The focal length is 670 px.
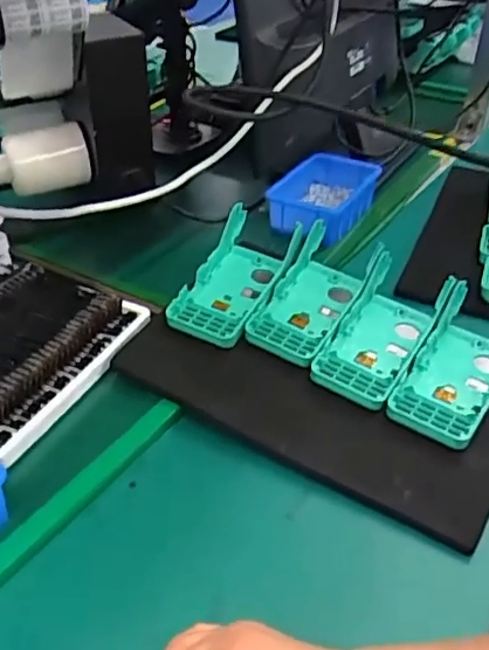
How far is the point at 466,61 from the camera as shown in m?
1.390

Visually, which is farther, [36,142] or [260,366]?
[36,142]

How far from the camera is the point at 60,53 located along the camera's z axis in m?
0.706

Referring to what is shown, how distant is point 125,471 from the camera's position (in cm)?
54.5

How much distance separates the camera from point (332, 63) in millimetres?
848

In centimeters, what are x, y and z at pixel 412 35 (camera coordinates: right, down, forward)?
(33.6, -58.0, 137.8)

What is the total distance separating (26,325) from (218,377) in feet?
0.633

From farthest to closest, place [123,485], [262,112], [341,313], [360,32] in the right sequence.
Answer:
[360,32], [262,112], [341,313], [123,485]

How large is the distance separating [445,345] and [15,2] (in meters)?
0.520

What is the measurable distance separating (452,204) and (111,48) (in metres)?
0.479

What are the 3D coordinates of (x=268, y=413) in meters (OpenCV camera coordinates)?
(0.021, 0.077, 0.580)

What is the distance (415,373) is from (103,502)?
1.009ft

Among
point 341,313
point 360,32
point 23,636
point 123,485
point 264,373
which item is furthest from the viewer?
point 360,32

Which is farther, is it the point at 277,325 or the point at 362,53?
the point at 362,53

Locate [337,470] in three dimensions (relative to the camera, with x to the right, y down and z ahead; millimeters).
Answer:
(75, 118, 539)

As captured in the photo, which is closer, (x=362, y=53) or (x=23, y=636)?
(x=23, y=636)

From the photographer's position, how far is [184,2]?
893mm

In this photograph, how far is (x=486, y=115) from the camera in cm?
110.9

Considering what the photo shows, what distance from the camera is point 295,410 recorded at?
584 mm

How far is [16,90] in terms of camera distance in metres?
0.755

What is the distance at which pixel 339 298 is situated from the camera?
701mm

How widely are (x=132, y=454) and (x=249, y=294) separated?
0.219 m

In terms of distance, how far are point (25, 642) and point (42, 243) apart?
0.494m
